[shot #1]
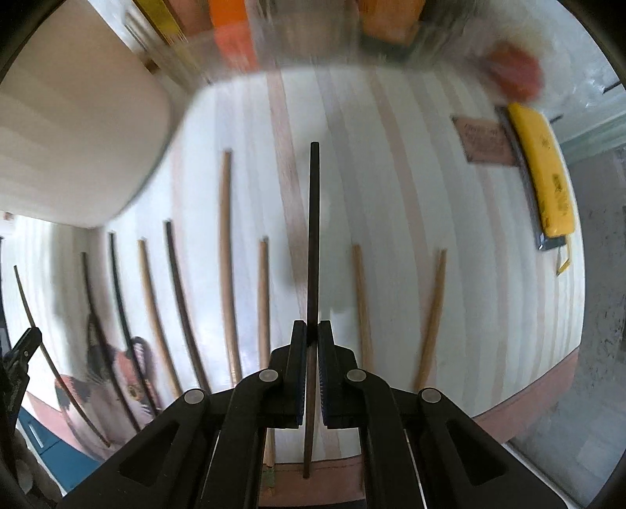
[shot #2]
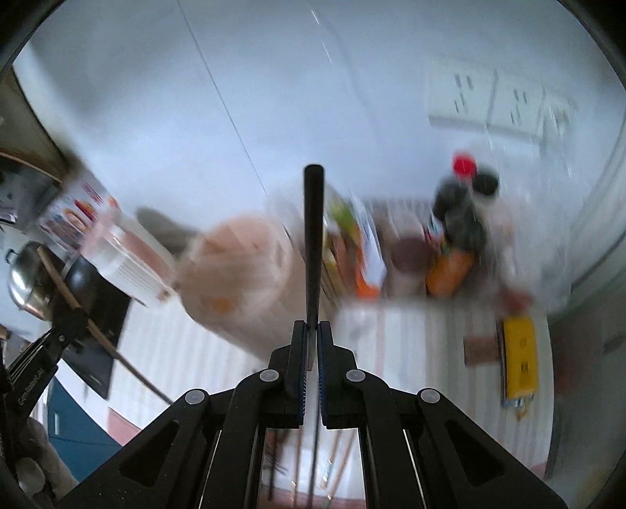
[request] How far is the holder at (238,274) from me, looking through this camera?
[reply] About 24.3cm
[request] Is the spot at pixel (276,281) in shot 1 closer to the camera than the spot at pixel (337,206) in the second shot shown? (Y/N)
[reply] Y
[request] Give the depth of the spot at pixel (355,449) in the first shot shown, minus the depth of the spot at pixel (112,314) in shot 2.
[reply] -35.1cm
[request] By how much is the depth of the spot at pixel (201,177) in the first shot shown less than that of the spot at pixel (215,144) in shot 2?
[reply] 18.6cm
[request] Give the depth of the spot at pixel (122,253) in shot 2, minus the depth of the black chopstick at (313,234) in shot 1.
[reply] 21.8cm
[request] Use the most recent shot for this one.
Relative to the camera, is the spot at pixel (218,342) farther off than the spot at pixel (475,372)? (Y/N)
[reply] Y
